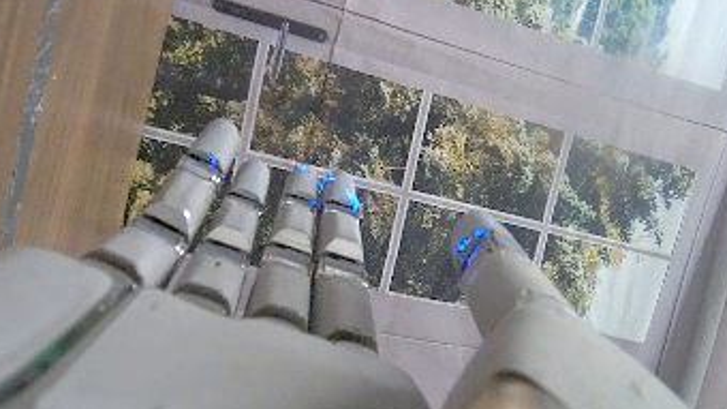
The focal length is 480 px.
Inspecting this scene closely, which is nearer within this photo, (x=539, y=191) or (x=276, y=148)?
(x=276, y=148)

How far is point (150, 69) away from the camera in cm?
47.4

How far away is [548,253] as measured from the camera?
2.100ft

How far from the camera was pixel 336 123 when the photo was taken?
554mm

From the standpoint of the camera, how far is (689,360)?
0.704 metres

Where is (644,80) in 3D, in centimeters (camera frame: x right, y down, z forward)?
(36.4, -14.9, 63.3)

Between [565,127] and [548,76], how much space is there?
0.213 feet

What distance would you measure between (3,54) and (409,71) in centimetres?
42.3

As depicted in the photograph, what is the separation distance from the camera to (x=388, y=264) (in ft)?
1.937

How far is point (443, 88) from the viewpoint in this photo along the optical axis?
1.901 ft

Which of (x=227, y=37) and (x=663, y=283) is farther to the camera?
(x=663, y=283)

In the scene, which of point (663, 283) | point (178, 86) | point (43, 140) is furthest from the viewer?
point (663, 283)

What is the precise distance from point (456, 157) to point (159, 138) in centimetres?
34.6

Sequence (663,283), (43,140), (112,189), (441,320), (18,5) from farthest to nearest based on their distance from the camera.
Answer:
(663,283) → (441,320) → (112,189) → (43,140) → (18,5)

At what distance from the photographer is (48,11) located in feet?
0.798

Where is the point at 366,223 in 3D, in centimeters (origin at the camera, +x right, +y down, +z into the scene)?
(0.3, 2.2, 57.8)

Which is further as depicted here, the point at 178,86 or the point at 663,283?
the point at 663,283

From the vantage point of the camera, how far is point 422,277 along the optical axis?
0.603 meters

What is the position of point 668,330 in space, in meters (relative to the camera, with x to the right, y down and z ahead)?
(0.434, 0.167, 0.695)

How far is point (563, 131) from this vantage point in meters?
0.620

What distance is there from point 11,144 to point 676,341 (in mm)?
806

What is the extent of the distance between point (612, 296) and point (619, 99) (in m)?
0.246

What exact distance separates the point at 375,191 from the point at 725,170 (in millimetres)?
495
